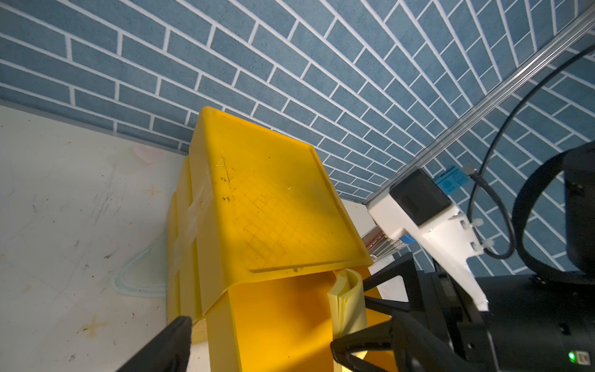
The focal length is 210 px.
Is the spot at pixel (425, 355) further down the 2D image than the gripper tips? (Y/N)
Y.
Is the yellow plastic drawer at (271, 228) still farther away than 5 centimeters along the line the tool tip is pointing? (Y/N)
Y.
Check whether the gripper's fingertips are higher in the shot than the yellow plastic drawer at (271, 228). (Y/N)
N.
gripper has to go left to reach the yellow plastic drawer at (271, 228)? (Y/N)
Y.
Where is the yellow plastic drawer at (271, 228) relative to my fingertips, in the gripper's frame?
1.8 centimeters left, 2.5 centimeters down and 10.3 centimeters forward.
